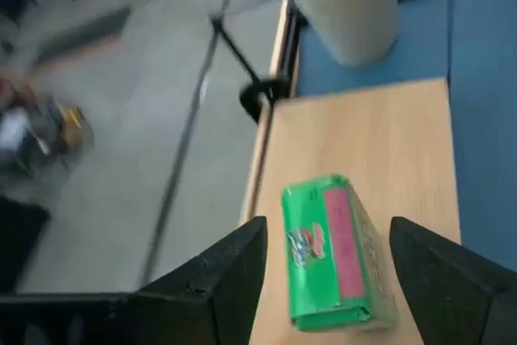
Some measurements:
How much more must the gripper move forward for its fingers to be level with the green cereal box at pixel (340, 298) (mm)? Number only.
19
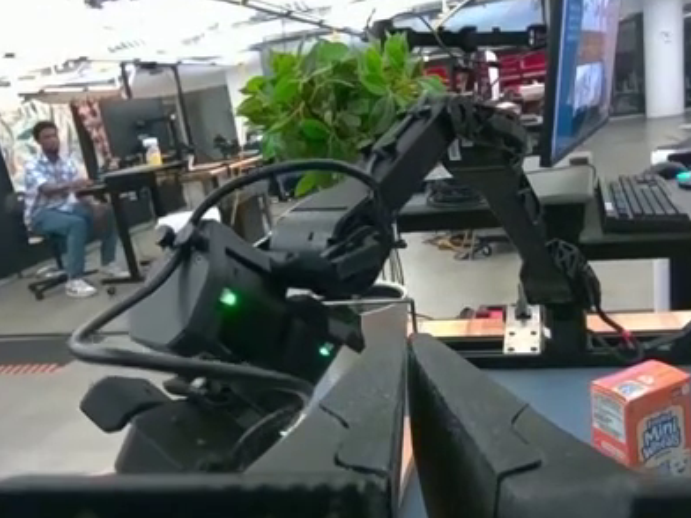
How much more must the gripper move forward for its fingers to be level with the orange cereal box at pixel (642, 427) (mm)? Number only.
286
